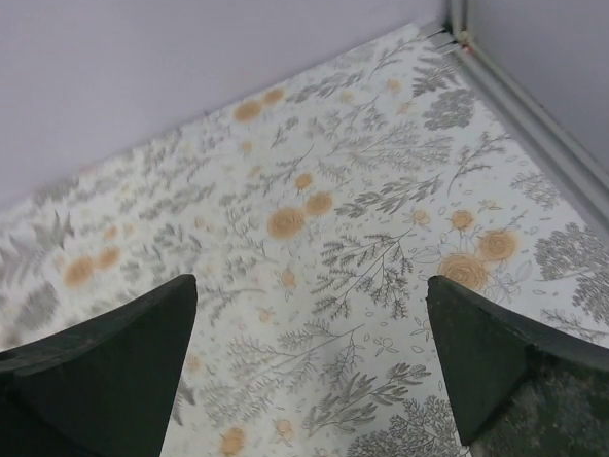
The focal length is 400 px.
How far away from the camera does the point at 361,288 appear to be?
0.358 m

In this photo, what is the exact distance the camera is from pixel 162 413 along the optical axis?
0.384 feet

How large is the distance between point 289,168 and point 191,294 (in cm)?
33.4

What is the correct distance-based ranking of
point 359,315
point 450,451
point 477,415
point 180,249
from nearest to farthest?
point 477,415
point 450,451
point 359,315
point 180,249

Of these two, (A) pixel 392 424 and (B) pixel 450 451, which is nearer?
(B) pixel 450 451

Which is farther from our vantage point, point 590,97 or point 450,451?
point 590,97

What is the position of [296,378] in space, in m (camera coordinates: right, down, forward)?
(-0.006, 0.125, 0.333)

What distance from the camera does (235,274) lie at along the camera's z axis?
40.9 cm

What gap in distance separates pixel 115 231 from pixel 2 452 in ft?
1.567

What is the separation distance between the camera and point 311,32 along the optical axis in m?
0.521

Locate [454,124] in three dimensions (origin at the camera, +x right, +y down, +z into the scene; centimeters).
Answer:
(15.9, -11.1, 42.5)

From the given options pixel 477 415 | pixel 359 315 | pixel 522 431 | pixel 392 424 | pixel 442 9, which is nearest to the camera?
pixel 522 431

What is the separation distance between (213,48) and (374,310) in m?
0.379

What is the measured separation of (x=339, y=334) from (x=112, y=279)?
27.5 cm

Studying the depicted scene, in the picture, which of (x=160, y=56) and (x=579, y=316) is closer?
(x=579, y=316)

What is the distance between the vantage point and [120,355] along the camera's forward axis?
0.092 meters

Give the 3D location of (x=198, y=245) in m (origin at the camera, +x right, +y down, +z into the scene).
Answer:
(-0.117, 0.019, 0.445)

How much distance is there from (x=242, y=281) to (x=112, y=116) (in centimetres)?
31.3

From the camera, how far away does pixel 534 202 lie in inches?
13.79

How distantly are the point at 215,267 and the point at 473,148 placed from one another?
0.950 feet

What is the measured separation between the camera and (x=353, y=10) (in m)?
0.512

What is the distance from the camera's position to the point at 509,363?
8.6cm

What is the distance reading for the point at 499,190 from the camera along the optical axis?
367 millimetres
